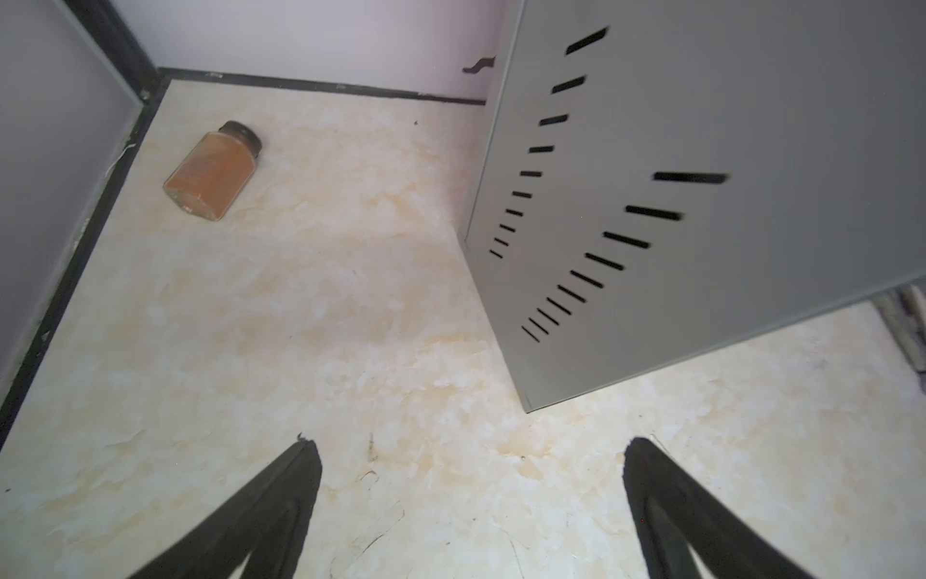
What left/right and up/down correction puts the amber bottle dead ahead of the jaws in meters? Round it. left: 0.27m, then up: 0.03m
Would the gripper still be short of the amber bottle after advancing 0.5m in the direction it points? no
